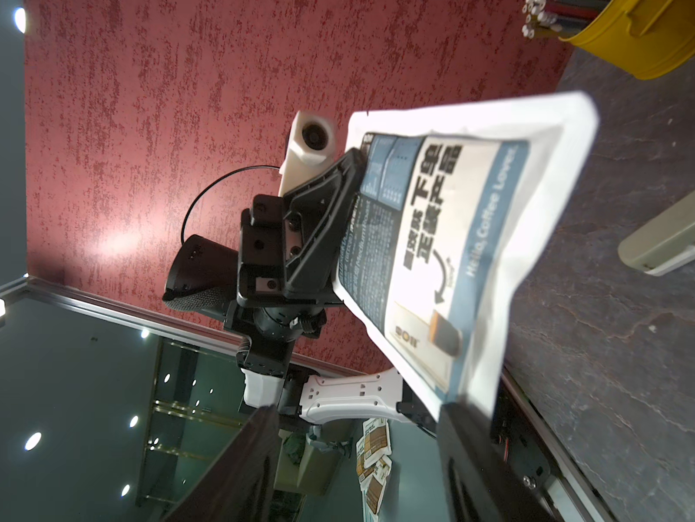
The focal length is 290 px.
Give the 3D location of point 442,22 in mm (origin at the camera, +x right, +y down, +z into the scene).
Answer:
(178, -411, 530)

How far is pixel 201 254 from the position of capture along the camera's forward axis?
0.813 ft

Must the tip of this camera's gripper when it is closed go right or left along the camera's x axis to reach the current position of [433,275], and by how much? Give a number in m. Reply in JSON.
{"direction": "right", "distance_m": 0.027}

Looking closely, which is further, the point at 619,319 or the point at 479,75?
the point at 479,75

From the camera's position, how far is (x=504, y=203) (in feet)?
0.25

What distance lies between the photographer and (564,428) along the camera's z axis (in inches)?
12.92

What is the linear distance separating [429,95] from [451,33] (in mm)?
102

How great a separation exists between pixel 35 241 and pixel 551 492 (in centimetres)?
102.1

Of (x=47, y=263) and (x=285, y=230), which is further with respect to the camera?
(x=47, y=263)

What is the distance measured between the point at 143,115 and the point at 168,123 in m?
0.05

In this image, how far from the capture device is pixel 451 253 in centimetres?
9.2

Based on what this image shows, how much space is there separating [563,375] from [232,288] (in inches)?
15.13

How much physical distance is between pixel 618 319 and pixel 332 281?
326 mm

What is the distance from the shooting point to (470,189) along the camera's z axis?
8.6 centimetres

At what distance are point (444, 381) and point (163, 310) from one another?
31.22 inches

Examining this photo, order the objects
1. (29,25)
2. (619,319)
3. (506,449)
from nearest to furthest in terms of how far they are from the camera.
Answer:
(619,319)
(506,449)
(29,25)

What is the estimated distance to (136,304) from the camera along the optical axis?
718 millimetres

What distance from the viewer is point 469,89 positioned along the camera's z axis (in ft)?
1.86

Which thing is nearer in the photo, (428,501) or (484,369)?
(484,369)

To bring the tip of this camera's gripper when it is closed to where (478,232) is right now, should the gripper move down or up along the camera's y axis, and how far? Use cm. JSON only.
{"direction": "up", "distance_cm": 5.7}

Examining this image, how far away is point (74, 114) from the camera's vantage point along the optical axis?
0.58 m

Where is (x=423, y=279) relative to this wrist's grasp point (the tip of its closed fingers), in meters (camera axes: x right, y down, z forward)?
(0.024, -0.043, 0.006)

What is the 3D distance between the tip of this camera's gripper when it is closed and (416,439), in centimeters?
64.0

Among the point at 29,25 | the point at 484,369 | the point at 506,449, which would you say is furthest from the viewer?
the point at 29,25

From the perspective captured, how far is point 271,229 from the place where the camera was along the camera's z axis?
200 mm

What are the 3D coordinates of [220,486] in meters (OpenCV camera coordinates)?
(-0.027, 0.045, 0.064)

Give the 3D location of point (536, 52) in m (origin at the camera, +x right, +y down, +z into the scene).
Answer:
(0.364, -0.373, 0.545)
